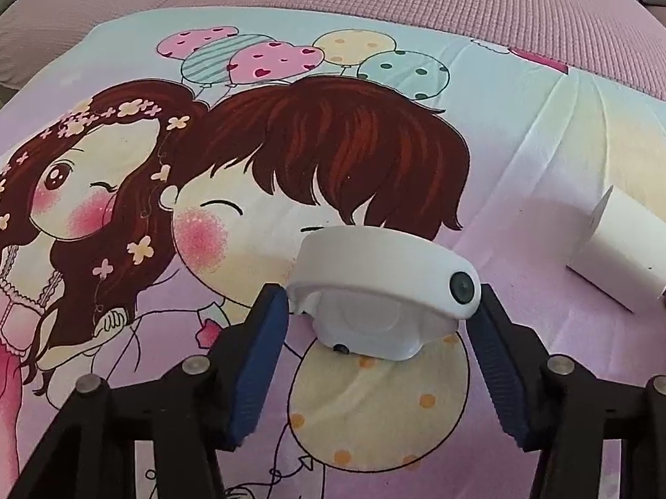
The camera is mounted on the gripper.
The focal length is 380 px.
What does the white smartwatch measure across? Give it in cm.
5.5

